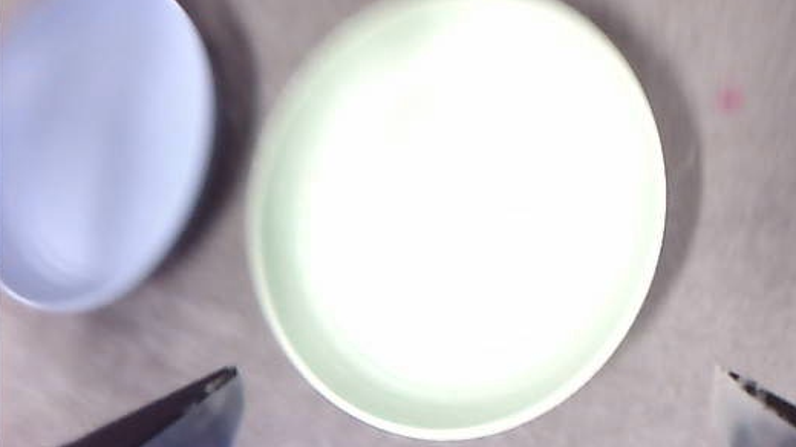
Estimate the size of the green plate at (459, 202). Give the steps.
Physical size ≈ 20.8 cm
Opposite edges: (348, 413), (566, 7)
Size in pixels = √((566 - 348)² + (413 - 7)²) = 461 px
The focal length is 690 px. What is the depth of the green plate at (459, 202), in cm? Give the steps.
Depth = focal length × physical size / size in pixels = 690 × 20.8 / 461 = 31.1 cm
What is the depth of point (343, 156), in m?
0.353
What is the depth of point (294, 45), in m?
0.374
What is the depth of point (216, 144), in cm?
38.7
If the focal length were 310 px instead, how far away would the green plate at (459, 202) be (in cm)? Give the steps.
Depth = focal length × physical size / size in pixels = 310 × 20.8 / 461 = 14.0 cm
